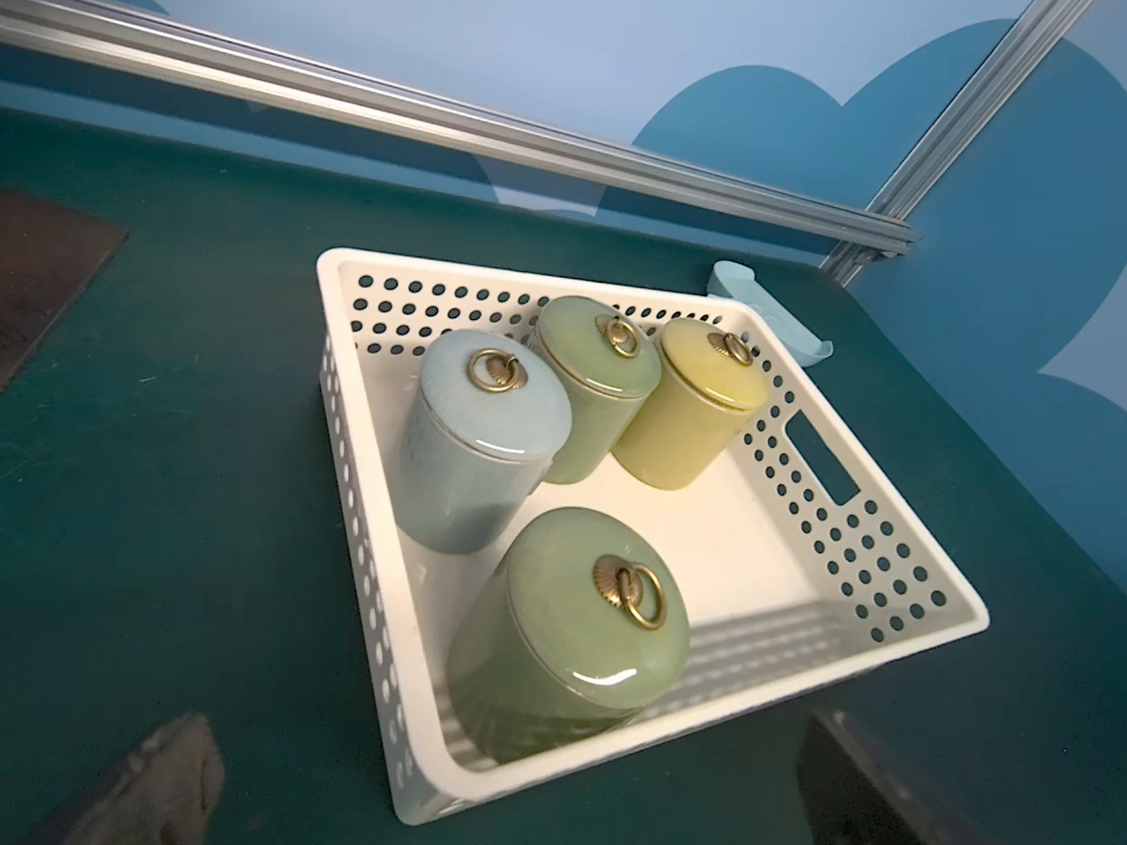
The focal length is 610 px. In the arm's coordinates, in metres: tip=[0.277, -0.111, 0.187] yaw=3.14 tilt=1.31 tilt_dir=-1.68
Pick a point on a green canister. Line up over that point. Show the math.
Green canister: pixel (597, 351)
Going straight down, the gripper lands: below the image
Offset right in the image ≈ 0.084 m
Offset up in the image ≈ 0.213 m
Image right, in the arm's axes = (cos(yaw), sin(yaw)) = (cos(3.14), sin(3.14)) = (-1.000, 0.002)
Image up, in the arm's axes = (-sin(yaw), cos(yaw)) = (-0.002, -1.000)
Move = offset right × image right + offset up × image up = 0.084 × (-1.000, 0.002) + 0.213 × (-0.002, -1.000) = (-0.084, -0.213) m
Goal = tip + move = (0.277, -0.111) + (-0.084, -0.213) = (0.193, -0.324) m
Length of the move = √((-0.084)² + (-0.213)²) = 0.229 m
Already lined up (within 0.02 m)? 0.229 ≥ 0.02, so no
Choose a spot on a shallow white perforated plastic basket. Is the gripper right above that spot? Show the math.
Shallow white perforated plastic basket: pixel (754, 540)
Going straight down, the gripper lands: below the image
Offset right in the image ≈ 0.246 m
Offset up in the image ≈ 0.196 m
Image right, in the arm's axes = (cos(yaw), sin(yaw)) = (cos(3.14), sin(3.14)) = (-1.000, 0.002)
Image up, in the arm's axes = (-sin(yaw), cos(yaw)) = (-0.002, -1.000)
Move = offset right × image right + offset up × image up = 0.246 × (-1.000, 0.002) + 0.196 × (-0.002, -1.000) = (-0.246, -0.196) m
Goal = tip + move = (0.277, -0.111) + (-0.246, -0.196) = (0.031, -0.307) m
Length of the move = √((-0.246)² + (-0.196)²) = 0.315 m
Lined up (within 0.02 m)? 0.315 ≥ 0.02, so no
